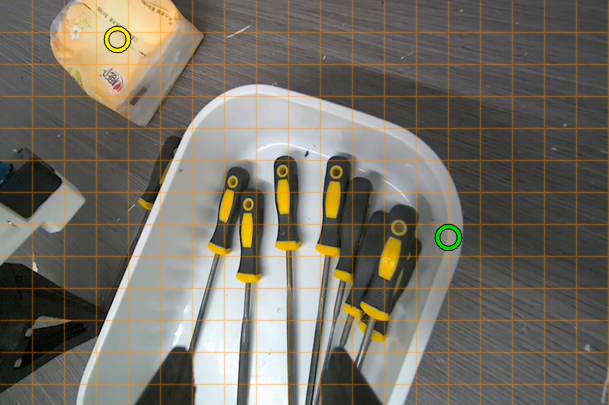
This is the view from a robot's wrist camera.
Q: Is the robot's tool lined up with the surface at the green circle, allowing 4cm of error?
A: no
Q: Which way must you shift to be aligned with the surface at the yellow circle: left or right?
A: I'm going with left.
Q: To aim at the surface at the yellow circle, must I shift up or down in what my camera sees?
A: Up.
